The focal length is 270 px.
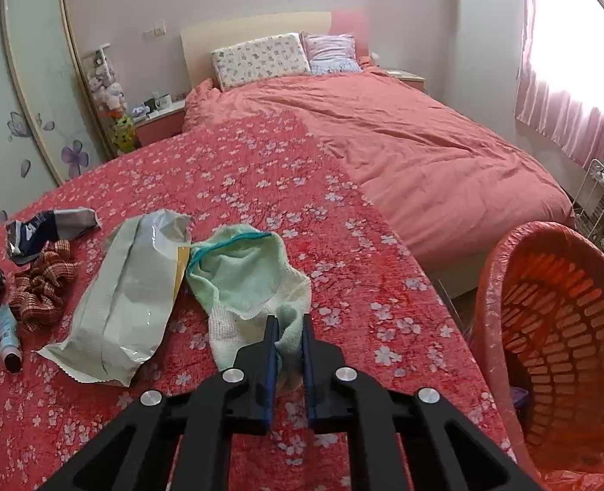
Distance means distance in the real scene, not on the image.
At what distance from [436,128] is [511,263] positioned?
998 millimetres

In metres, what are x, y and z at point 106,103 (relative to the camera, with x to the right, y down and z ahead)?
(-1.443, -1.092, 1.390)

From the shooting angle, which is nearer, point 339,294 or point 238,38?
point 339,294

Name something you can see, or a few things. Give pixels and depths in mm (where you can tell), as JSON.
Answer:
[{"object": "orange plastic basket", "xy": [499, 287], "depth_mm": 150}, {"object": "pale green cloth", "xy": [247, 274], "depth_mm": 152}, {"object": "brown scrunchie", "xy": [46, 287]}, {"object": "pale crumpled bag", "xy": [130, 291], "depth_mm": 127}, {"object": "dark wrapper", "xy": [48, 230]}, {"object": "blue tube", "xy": [9, 330]}]

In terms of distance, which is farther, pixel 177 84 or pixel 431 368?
pixel 177 84

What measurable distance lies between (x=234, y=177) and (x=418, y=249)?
1.346 feet

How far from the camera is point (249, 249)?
0.530 ft

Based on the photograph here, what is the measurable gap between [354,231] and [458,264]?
1.646ft

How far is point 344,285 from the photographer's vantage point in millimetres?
153

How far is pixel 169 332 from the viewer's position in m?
0.137

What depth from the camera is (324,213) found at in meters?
0.199

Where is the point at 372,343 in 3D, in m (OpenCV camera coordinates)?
(0.037, 0.050, 0.127)

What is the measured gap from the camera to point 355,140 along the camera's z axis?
85.1 cm

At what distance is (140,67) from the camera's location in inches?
57.10

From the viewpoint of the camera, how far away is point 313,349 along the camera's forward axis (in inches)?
3.70

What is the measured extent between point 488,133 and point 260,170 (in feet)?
4.107

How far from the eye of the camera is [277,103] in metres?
1.230

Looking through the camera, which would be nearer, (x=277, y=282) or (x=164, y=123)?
(x=277, y=282)
